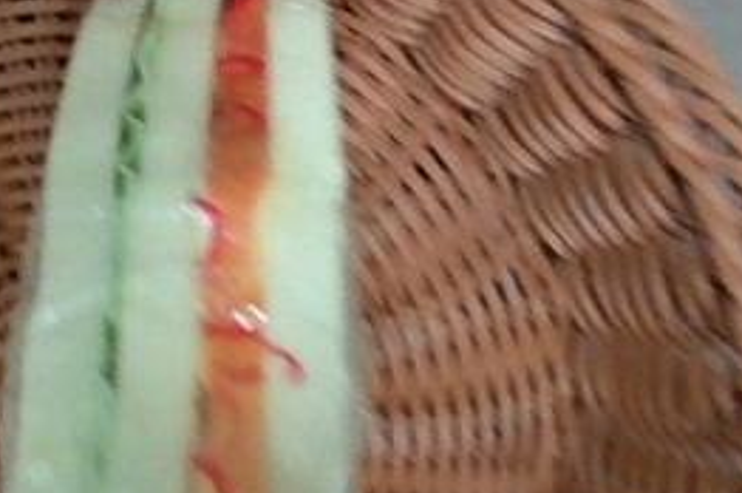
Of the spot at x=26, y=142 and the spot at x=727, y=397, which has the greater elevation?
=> The spot at x=727, y=397
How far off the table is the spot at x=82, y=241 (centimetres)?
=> 6.8 centimetres
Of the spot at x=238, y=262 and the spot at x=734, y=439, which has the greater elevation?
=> The spot at x=238, y=262
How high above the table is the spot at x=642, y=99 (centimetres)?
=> 3.9 centimetres
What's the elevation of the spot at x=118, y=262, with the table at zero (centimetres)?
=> 7.2 centimetres
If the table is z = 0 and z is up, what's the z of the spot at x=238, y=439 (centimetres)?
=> 8.5 centimetres
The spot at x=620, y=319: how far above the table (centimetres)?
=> 1.7 centimetres
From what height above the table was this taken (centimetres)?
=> 24.4 centimetres
